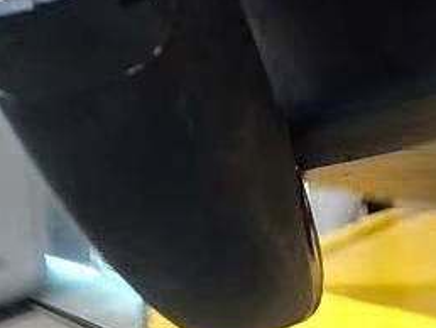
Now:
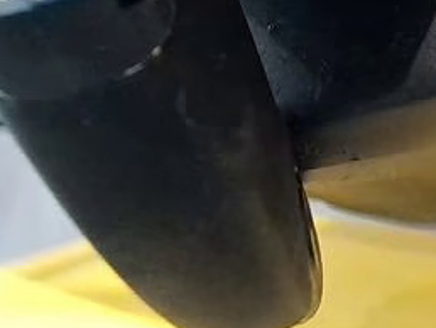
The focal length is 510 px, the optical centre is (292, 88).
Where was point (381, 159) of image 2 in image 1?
on the gripper
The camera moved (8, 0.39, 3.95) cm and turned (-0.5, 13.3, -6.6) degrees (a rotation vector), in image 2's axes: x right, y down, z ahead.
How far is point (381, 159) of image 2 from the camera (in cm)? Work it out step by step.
Match in image 1: it moves with the camera, so can't triangulate
Estimated depth ≈ 9.8 cm
